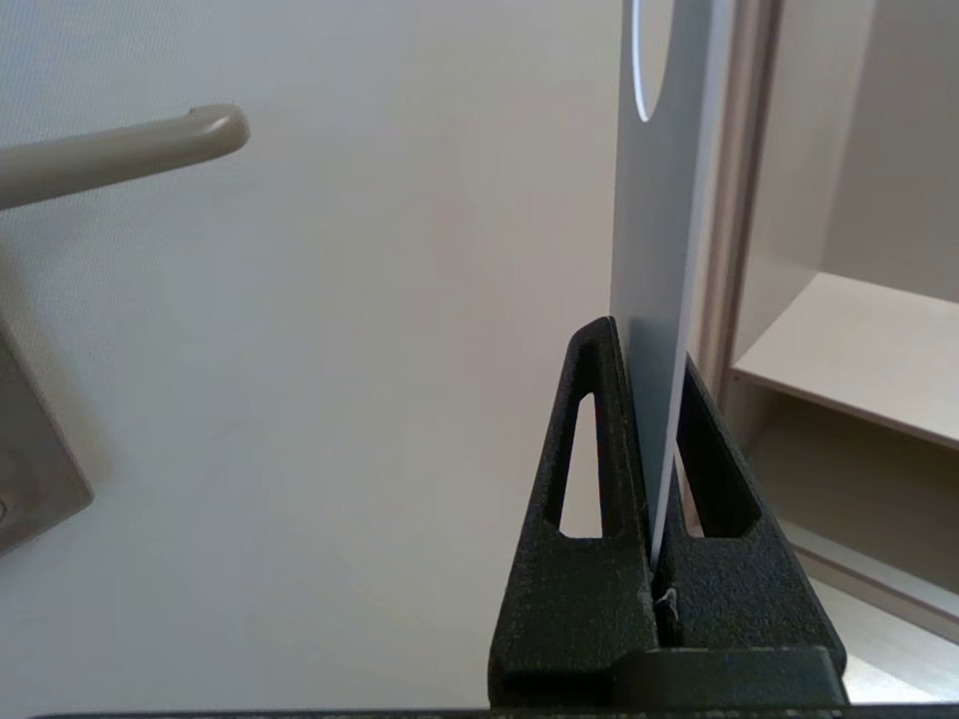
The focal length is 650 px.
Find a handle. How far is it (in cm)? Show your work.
Position in the image: (6, 178)
Opposite edges: (78, 135), (88, 188)
Apparent size = √((88 - 78)² + (188 - 135)²) = 54 px
True size ≈ 1.8 cm
Distance from the camera = focal length · true size / apparent size = 650 · 1.8 / 54 = 21.7 cm
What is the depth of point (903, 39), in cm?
101.1
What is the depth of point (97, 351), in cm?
30.6
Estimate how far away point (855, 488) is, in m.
1.180
